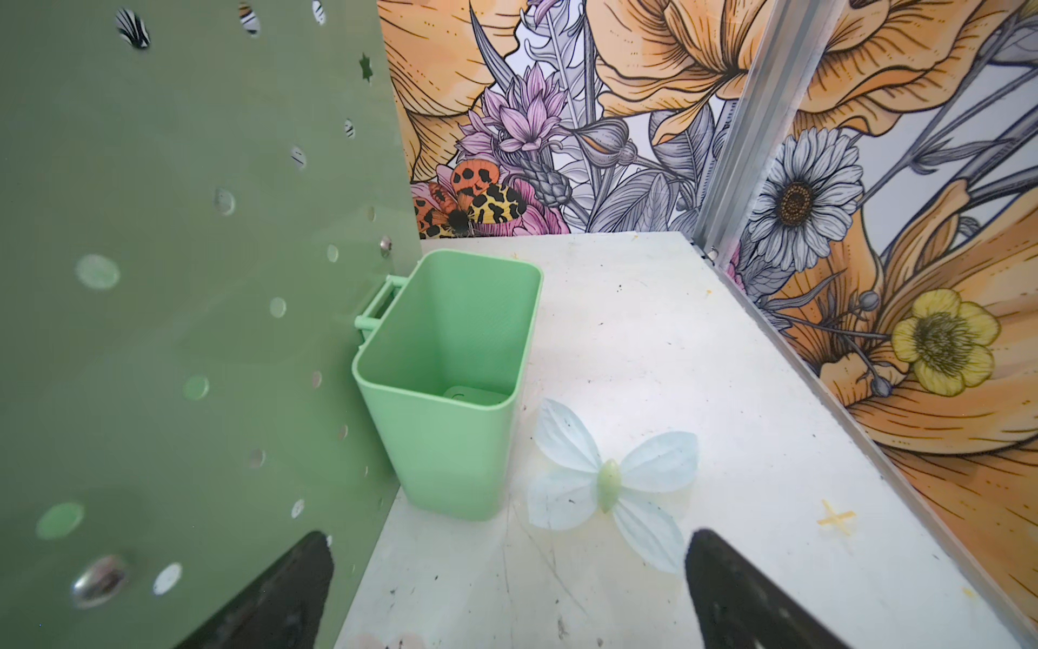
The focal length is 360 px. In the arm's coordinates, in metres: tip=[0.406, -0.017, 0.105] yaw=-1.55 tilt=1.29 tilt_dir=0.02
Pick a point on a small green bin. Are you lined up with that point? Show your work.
Small green bin: pixel (441, 357)
Where the gripper would land if lowered straight down: (506, 644)
Gap right in the image ~ -0.039 m
Gap up in the image ~ 0.127 m
Image right, in the arm's axes = (cos(yaw), sin(yaw)) = (cos(-1.55), sin(-1.55)) = (0.021, -1.000)
Image up, in the arm's axes = (-sin(yaw), cos(yaw)) = (1.000, 0.021)
Move = gap right * image right + gap up * image up = -0.039 * (0.021, -1.000) + 0.127 * (1.000, 0.021) = (0.126, 0.042) m
Goal = tip + move = (0.406, -0.017) + (0.126, 0.042) = (0.532, 0.025) m
Length of the move = sqrt(0.126**2 + 0.042**2) = 0.133 m
Lined up (within 0.02 m)? 0.133 >= 0.02, so no
